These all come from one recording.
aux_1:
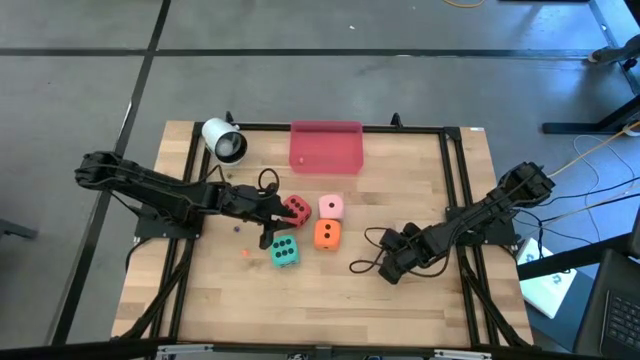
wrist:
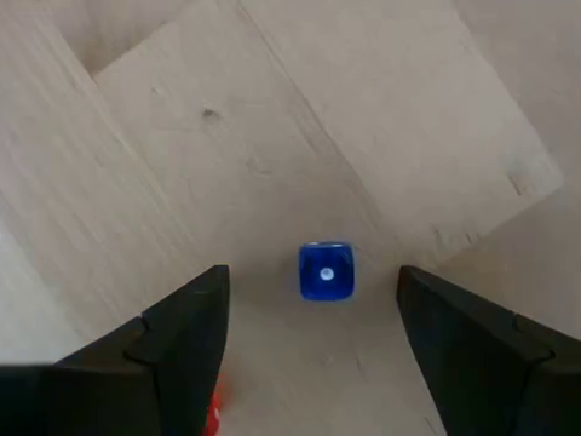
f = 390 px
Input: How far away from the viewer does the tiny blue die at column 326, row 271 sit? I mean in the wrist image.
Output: 10.0 centimeters
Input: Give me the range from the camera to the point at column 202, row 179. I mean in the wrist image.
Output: 10.8 centimeters
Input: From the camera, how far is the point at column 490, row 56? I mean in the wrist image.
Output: 10.3 centimeters
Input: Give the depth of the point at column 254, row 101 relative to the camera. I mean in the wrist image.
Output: 10.6 centimeters
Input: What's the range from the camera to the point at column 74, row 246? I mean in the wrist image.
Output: 11.1 centimeters
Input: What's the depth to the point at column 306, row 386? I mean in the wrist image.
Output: 11.0 centimeters
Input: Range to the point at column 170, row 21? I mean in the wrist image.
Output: 10.7 centimeters
